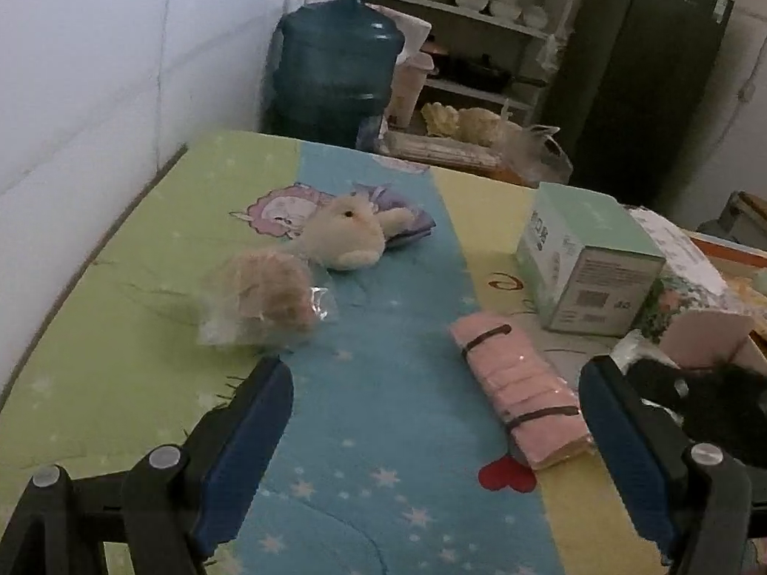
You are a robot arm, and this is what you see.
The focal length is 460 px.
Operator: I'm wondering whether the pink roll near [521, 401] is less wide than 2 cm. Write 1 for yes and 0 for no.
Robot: 0
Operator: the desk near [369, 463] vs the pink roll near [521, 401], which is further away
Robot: The pink roll.
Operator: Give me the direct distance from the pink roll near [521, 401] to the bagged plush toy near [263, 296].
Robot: 13.0 cm.
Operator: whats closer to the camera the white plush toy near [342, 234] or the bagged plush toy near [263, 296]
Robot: The bagged plush toy.
